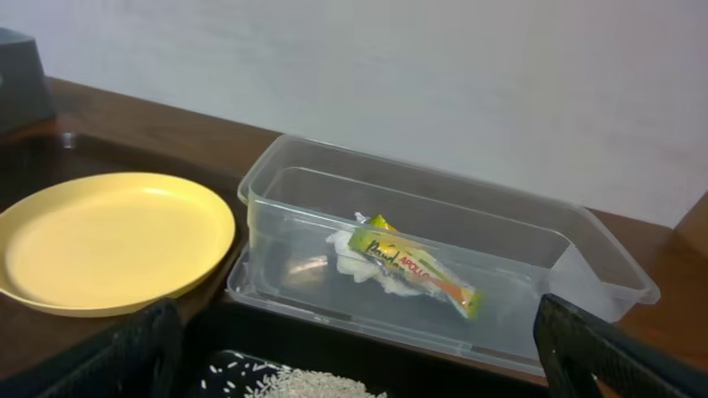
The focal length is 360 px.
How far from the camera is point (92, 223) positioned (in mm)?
334

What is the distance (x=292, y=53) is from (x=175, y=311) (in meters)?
0.528

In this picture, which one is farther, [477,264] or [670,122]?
[670,122]

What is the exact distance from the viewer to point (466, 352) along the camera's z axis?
0.300 metres

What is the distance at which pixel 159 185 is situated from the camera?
38.8 cm

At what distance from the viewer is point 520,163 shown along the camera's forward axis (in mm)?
595

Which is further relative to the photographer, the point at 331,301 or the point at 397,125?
the point at 397,125

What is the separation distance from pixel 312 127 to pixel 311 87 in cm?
6.7

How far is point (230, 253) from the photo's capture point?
34.2 centimetres

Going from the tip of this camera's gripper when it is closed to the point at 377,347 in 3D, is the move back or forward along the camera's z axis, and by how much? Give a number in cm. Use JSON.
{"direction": "forward", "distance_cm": 15.3}

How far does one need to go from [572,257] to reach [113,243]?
0.440 metres

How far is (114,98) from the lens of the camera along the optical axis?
60.0 centimetres

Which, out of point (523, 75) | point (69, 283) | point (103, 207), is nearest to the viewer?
point (69, 283)

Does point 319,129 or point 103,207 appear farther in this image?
point 319,129

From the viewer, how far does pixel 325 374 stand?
0.258 meters

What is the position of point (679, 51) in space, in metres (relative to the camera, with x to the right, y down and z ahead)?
(0.452, -0.201, 0.490)

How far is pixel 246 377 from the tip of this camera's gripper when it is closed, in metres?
0.189

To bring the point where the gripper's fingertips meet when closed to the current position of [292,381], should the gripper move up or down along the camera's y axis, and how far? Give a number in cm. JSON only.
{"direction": "down", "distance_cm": 9.4}

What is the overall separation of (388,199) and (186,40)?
1.427 feet

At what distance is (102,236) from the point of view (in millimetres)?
324

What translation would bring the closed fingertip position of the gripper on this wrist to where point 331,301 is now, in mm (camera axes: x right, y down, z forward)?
(-17, 55, 217)

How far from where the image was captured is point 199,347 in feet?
0.808

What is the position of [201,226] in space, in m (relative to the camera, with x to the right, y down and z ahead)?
(-0.151, 0.029, 0.363)

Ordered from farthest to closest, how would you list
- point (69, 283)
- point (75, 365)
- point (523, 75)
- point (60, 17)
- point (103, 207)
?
point (60, 17) > point (523, 75) > point (103, 207) > point (69, 283) > point (75, 365)

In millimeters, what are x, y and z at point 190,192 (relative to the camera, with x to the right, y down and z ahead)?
(-175, -5, 391)

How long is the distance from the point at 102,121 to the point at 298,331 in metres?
0.476

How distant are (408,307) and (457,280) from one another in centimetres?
5.6
